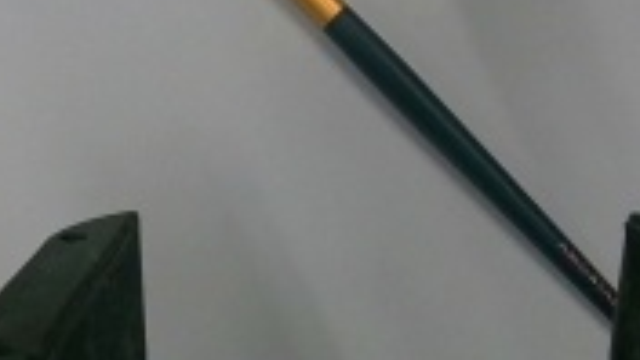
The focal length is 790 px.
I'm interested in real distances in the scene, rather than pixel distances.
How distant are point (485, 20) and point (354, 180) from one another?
0.160 ft

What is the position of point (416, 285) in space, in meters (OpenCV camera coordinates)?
(0.021, 0.024, 0.175)

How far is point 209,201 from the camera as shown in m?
0.169

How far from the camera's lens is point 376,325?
0.567ft

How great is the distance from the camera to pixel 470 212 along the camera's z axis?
0.180m

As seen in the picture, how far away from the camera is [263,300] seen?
0.554 feet

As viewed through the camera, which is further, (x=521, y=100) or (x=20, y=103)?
(x=521, y=100)

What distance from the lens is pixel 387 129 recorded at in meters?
0.178

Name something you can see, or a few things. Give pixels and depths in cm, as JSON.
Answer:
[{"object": "brush", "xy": [398, 70], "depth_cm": 17.4}]

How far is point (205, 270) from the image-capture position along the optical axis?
167 mm

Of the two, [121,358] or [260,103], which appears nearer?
[121,358]

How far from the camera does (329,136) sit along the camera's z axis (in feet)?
0.574

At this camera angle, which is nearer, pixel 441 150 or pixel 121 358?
pixel 121 358

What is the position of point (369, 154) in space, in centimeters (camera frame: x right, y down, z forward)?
(1.1, -0.5, 17.6)

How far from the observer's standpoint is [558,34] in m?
0.188

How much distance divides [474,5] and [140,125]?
81 millimetres

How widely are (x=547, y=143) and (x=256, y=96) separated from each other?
68mm

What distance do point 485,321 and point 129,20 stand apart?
0.336ft
